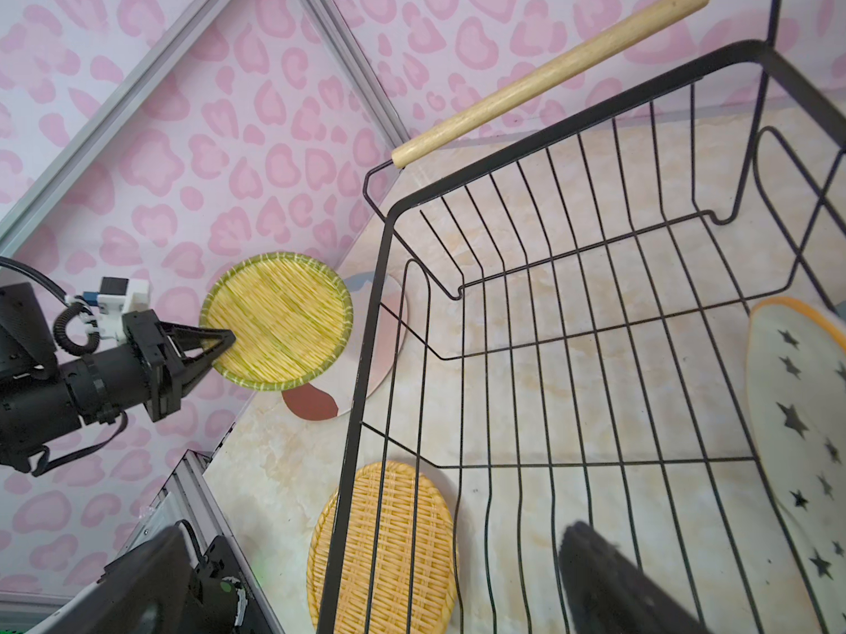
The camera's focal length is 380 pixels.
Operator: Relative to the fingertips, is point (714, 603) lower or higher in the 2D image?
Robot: lower
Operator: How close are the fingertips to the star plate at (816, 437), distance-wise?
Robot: around 255 millimetres
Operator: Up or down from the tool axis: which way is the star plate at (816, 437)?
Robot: down
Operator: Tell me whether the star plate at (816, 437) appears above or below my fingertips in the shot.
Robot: above
